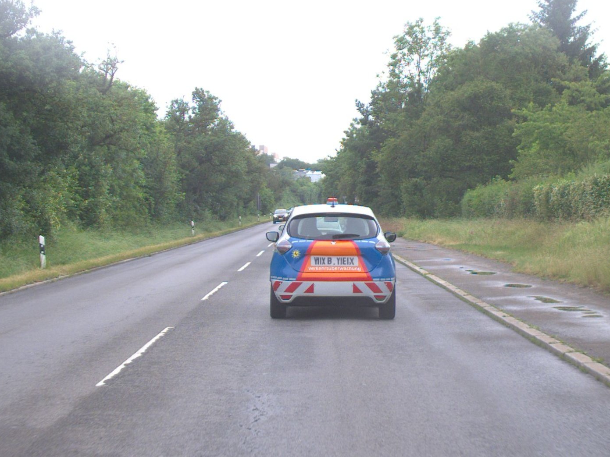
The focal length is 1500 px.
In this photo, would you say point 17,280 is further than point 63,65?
No

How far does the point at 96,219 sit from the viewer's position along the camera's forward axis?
216ft

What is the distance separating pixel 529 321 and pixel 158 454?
34.9ft

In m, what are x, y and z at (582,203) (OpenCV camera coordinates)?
(9.18, -0.84, 49.69)

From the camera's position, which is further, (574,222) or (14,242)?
(574,222)

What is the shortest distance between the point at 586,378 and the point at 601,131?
47.1 m

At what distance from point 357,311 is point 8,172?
26.6m

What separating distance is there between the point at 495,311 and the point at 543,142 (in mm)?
45875

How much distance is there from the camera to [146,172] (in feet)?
253

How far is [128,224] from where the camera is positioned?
7546 centimetres

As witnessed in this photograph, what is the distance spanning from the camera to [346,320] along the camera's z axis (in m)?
19.9

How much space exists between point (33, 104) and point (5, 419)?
34.5 meters

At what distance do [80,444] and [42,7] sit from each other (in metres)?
37.9

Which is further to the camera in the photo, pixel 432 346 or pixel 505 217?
pixel 505 217

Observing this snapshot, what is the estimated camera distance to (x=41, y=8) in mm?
45990

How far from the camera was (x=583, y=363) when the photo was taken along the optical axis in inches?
570

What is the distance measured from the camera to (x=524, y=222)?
190ft

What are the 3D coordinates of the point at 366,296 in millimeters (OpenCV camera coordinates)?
(783, 850, 18970)

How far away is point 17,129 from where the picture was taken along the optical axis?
143ft

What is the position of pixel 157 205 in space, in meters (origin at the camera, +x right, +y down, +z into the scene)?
(-7.60, -1.16, 77.47)

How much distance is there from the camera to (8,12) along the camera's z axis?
45275 millimetres

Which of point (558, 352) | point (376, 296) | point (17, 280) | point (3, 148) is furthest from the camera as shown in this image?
point (3, 148)

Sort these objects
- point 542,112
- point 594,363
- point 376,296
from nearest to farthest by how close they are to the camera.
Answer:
1. point 594,363
2. point 376,296
3. point 542,112
